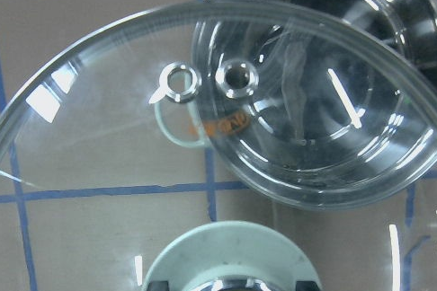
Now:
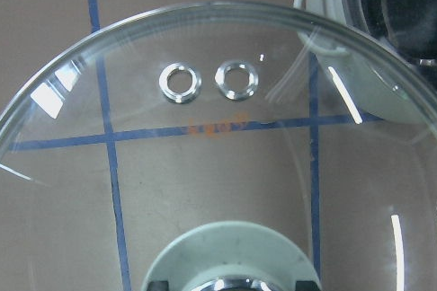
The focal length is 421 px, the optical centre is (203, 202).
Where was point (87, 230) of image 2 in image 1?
[1, 282]
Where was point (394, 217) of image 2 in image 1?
hidden
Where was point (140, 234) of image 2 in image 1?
[51, 287]
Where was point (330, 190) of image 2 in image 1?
hidden
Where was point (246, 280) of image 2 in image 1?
moved
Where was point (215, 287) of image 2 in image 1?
moved
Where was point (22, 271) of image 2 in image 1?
out of view
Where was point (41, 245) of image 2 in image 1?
out of view
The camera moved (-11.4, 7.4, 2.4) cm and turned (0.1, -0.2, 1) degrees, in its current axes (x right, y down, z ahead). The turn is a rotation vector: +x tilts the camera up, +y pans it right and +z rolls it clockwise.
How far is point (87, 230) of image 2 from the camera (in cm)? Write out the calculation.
In image 1: (1, 282)
Lens distortion: small
With the camera's turn undone = (1, 282) rotated by (-0.1, 0.2, -1) degrees = (4, 286)
Shift in x = 4 − 87 = -83 px
Pixels from centre = 4 − 203 = -199 px
Depth = (focal length × move right − pixels from centre × move ahead) / shift = (421 × (-11.4) − (-199) × 2.4) / (-83) = (-4799.4 − (-477.6)) / (-83) = -4321.8 / (-83) = 52.1 cm
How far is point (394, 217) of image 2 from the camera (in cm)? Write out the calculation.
In image 1: hidden, so can't triangulate
Depth ≈ 49.8 cm
